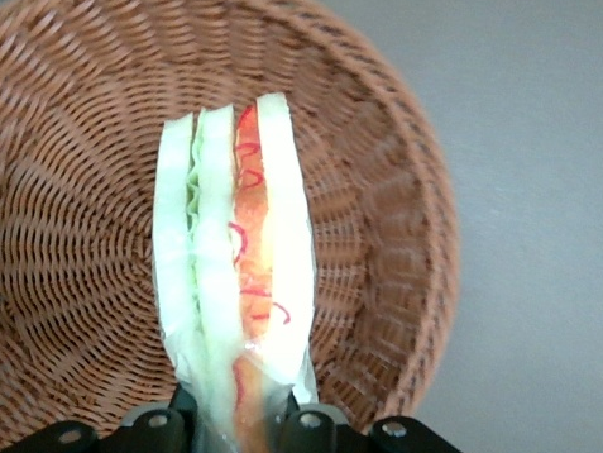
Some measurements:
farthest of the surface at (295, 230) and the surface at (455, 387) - The surface at (455, 387)
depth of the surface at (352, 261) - 11.3 inches
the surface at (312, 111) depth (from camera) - 10.9 inches
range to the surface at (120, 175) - 10.6 inches
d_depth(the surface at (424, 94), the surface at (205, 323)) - 6.6 inches
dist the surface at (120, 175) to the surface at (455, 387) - 9.6 inches
